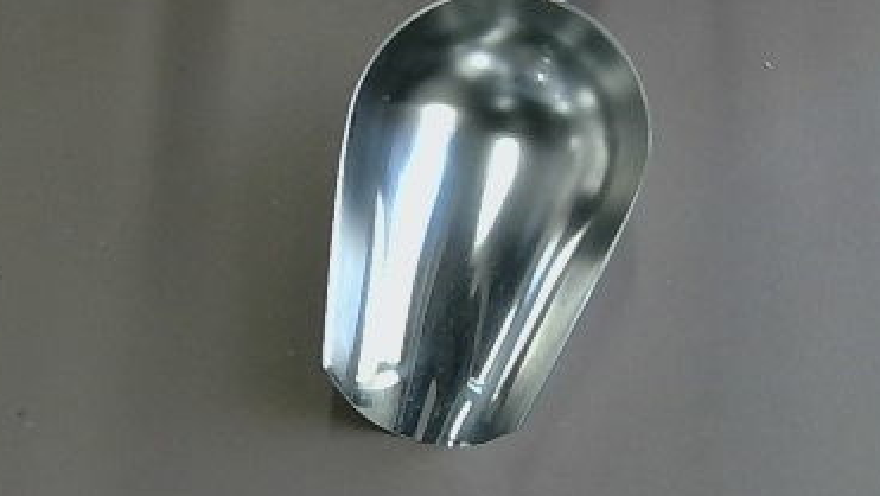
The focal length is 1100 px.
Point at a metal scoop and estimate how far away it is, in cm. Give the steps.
Location: (480, 240)
Edge pixels: (396, 31), (649, 146)
Span in the image = sqrt((649 - 396)^2 + (146 - 31)^2) = 278 px
Physical span ≈ 8.9 cm
Distance = focal length * physical span / span in the image = 1100 * 8.9 / 278 = 35.2 cm
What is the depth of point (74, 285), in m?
0.388
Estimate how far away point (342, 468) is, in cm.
36.9
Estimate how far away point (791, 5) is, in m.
0.400
